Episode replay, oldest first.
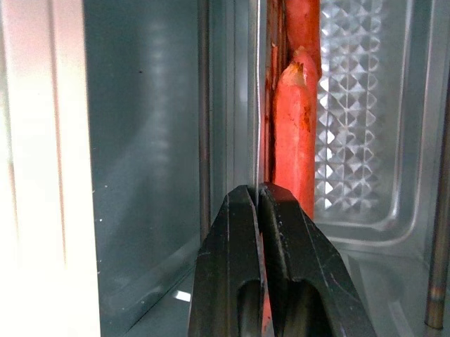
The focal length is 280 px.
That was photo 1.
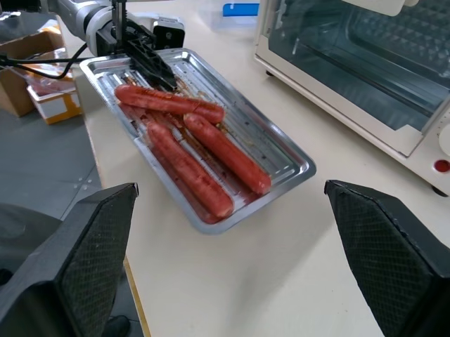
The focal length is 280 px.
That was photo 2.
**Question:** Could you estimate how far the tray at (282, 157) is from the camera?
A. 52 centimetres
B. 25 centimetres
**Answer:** B. 25 centimetres

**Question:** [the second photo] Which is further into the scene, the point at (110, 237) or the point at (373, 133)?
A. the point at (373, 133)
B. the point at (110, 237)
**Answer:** A. the point at (373, 133)

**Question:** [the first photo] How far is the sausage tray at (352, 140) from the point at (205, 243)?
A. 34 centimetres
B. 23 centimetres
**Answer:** B. 23 centimetres

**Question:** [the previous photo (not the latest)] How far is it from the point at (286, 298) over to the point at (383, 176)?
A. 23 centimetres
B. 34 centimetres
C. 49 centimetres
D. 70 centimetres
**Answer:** A. 23 centimetres

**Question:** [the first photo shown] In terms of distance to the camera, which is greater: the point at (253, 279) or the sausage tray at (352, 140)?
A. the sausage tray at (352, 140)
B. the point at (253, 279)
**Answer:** A. the sausage tray at (352, 140)

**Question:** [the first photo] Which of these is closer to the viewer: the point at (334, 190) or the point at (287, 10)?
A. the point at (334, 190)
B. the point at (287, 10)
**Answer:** B. the point at (287, 10)

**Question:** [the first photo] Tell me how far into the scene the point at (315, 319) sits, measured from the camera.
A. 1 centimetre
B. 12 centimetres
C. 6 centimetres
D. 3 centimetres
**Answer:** C. 6 centimetres

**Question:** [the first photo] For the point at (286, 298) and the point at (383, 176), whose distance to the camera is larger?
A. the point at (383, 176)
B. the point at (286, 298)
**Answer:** A. the point at (383, 176)

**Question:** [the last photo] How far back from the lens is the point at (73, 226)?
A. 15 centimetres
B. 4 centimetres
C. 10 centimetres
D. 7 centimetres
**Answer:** D. 7 centimetres

